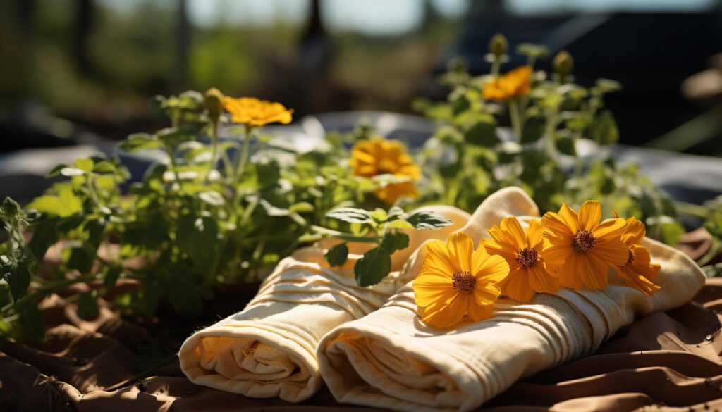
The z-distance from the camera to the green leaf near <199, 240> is 85.7 cm.
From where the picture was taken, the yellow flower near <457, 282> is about 73.1 cm away.
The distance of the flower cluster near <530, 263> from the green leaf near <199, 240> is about 25.8 cm.
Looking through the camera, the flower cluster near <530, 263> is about 75.1 cm away.
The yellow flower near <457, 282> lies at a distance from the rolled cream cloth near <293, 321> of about 11.4 cm.
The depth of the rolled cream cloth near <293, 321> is 75.4 cm.
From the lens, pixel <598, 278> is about 75.7 cm away.
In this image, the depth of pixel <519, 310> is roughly 73.3 cm.
